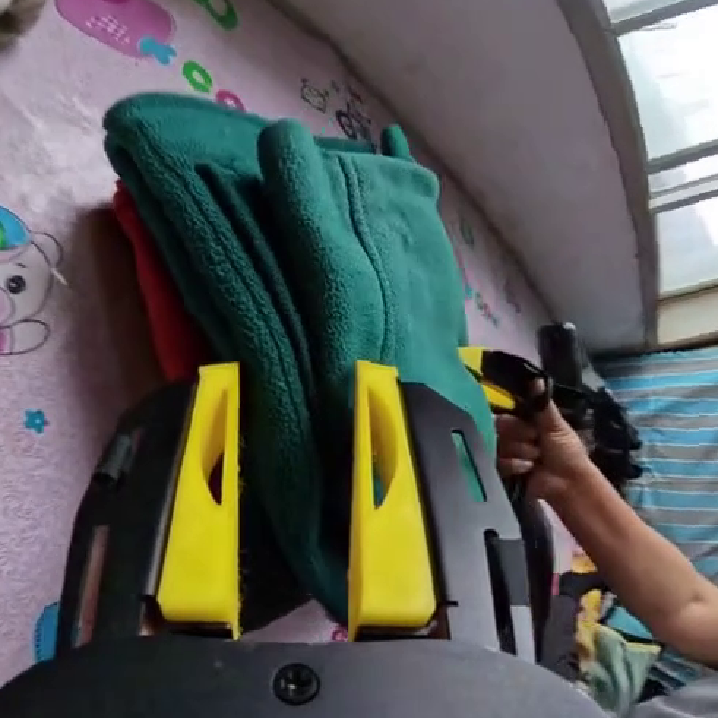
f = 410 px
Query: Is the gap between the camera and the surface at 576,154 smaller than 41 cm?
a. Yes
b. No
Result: b
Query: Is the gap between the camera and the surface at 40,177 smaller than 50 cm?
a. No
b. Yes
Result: b
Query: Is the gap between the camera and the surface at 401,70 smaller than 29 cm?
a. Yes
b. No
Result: b
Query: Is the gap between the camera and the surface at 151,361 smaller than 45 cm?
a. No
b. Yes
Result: b
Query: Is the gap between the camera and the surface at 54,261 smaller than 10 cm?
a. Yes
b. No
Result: b
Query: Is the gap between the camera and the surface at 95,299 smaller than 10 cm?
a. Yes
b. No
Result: b
